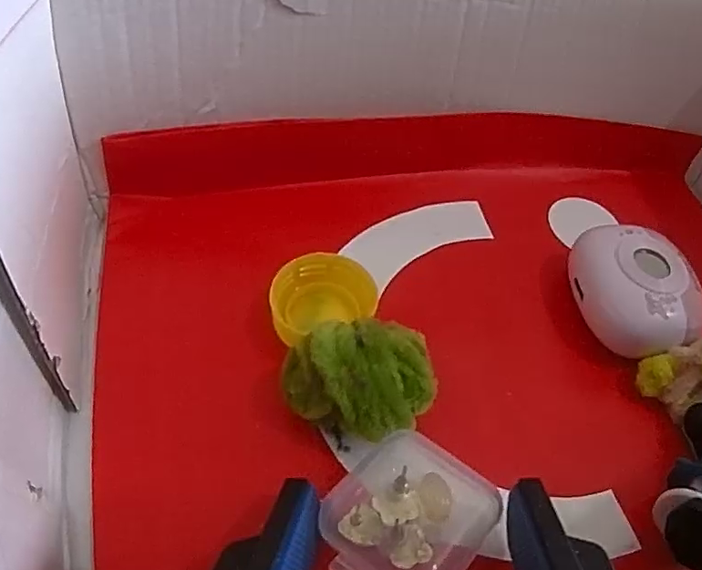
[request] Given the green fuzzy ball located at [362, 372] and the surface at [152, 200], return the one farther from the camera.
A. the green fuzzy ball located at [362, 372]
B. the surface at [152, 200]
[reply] B. the surface at [152, 200]
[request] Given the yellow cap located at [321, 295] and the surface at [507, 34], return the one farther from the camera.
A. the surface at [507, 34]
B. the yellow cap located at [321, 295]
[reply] A. the surface at [507, 34]
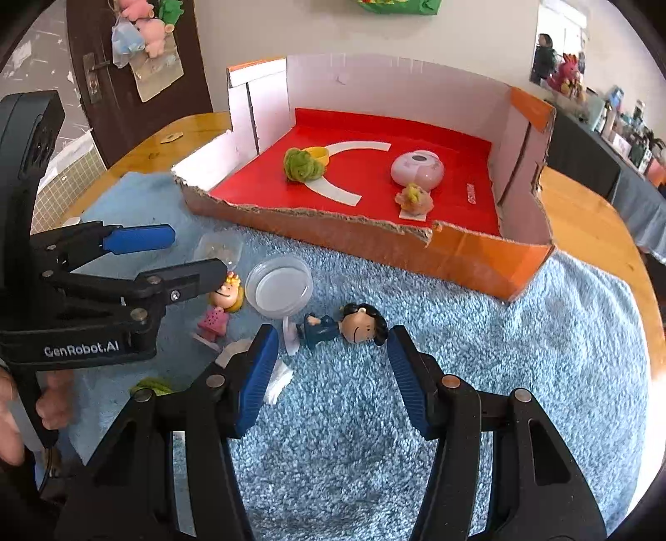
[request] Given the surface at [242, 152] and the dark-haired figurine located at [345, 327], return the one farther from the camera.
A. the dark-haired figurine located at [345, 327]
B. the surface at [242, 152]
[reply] B. the surface at [242, 152]
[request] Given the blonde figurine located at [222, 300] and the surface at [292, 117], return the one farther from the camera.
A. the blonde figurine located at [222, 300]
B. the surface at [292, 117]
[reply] B. the surface at [292, 117]
